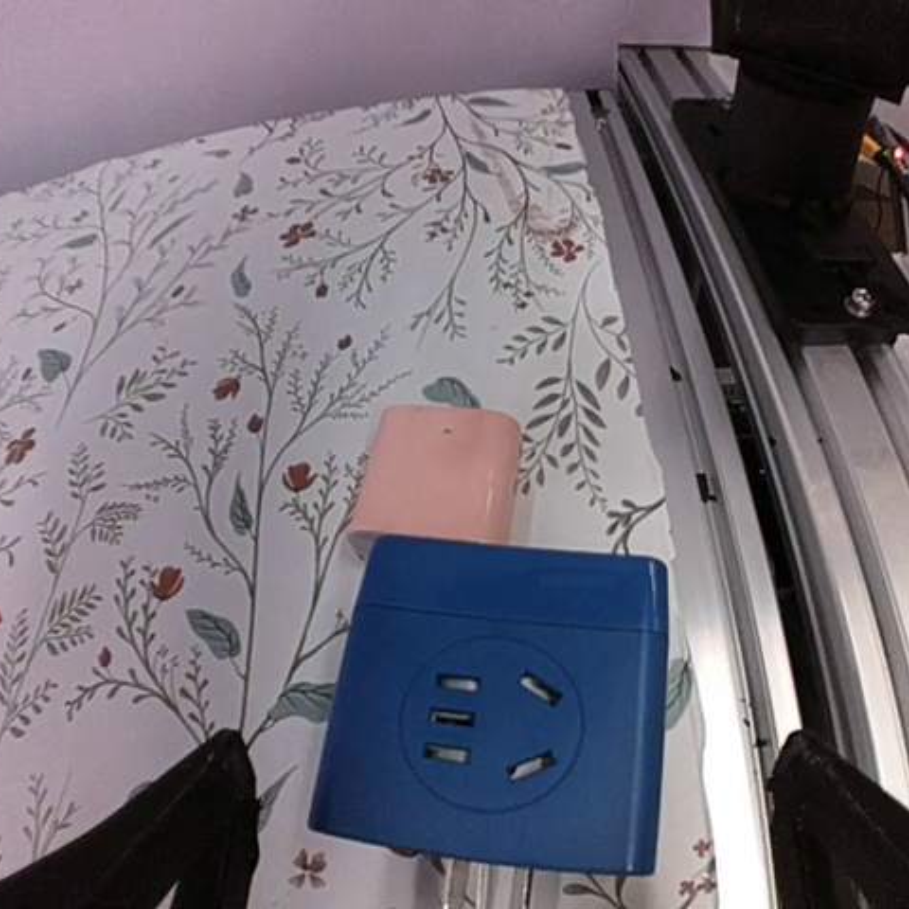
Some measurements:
Q1. In top-left-origin pixel coordinates, is the y of the blue socket cube near [489, 711] minus the y of the pink plug negative or positive?
A. positive
B. negative
A1. A.

Q2. For a loop over y counting up from 0 in top-left-origin pixel coordinates, which is reached first, the pink plug or the blue socket cube near [489, 711]?
A. the pink plug
B. the blue socket cube
A2. A.

Q3. Does the pink plug fall short of being as close to the camera as the blue socket cube near [489, 711]?
A. no
B. yes
A3. B.

Q4. Suppose a radar at the camera lens pinged once. Would the echo off the blue socket cube near [489, 711] arrive after the echo off the pink plug?
A. yes
B. no
A4. B.

